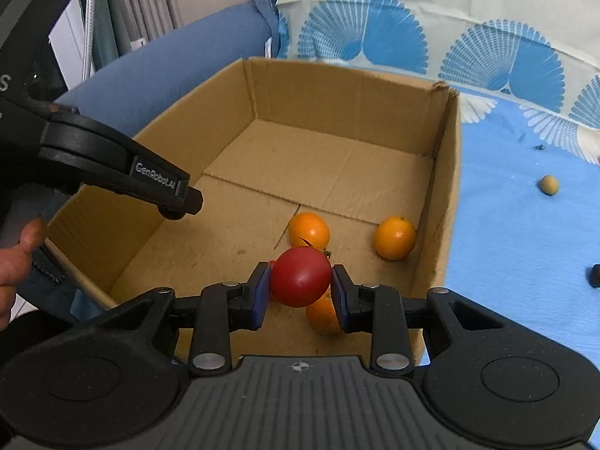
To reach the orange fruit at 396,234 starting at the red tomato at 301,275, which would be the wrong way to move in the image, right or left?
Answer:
Left.
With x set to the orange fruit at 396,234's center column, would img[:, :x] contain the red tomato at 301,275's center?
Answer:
Yes.
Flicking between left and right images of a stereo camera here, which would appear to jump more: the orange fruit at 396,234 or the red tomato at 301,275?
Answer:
The red tomato.
